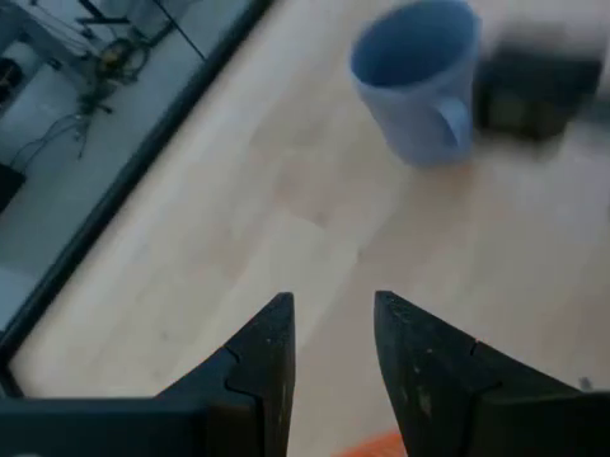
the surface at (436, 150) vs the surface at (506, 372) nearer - The surface at (506, 372).
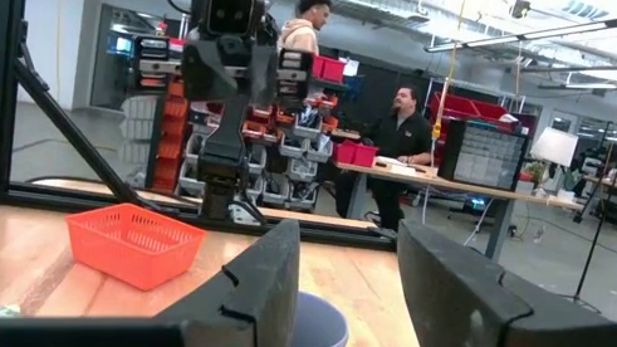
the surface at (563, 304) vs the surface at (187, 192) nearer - The surface at (563, 304).
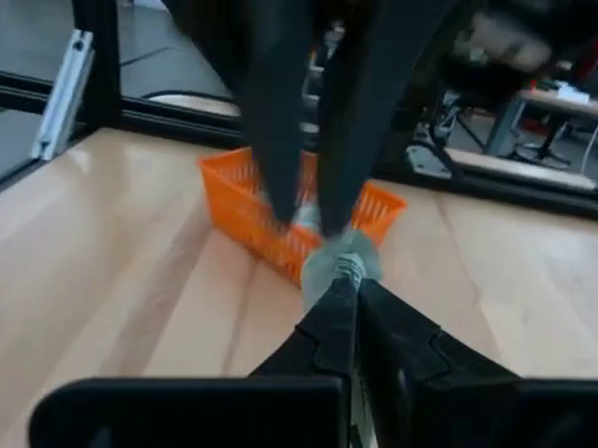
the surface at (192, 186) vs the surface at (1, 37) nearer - The surface at (192, 186).
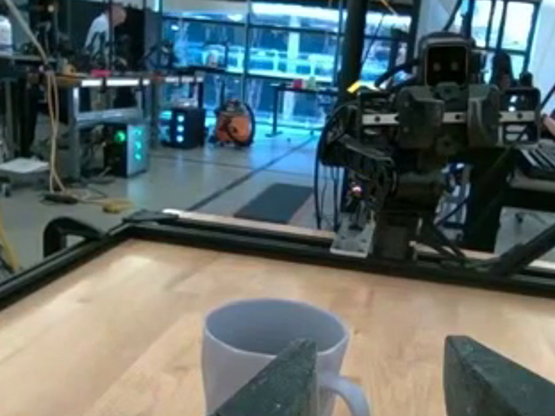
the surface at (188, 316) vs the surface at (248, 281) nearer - The surface at (188, 316).
